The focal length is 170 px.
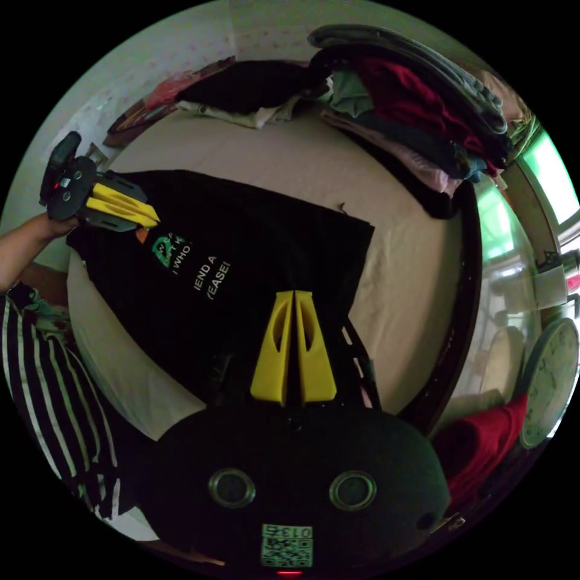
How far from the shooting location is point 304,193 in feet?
0.773

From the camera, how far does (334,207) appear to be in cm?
23.2

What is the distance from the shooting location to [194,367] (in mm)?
193

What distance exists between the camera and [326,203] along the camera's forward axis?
0.233 meters

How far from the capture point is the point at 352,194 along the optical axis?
23.6 cm

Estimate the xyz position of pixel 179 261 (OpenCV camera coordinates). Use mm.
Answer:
(-166, -49, 214)

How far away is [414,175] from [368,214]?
0.149m

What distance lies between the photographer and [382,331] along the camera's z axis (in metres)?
0.207

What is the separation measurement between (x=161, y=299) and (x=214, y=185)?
0.198 metres

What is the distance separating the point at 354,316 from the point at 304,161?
10.90 inches

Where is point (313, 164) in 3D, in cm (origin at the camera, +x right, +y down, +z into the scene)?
(3.8, -23.0, 24.7)

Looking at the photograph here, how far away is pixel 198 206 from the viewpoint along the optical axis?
0.226m

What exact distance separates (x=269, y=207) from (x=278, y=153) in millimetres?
142

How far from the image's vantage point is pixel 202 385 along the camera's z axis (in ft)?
0.621

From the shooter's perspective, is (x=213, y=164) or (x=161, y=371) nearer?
(x=161, y=371)

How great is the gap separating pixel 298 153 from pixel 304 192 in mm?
105

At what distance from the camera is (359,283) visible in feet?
0.703

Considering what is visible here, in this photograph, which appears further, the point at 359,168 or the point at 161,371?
the point at 359,168

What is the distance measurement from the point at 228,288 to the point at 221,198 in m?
0.143

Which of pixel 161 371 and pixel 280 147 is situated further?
pixel 280 147

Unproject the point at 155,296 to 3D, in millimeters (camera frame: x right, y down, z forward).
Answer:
(-205, 2, 207)
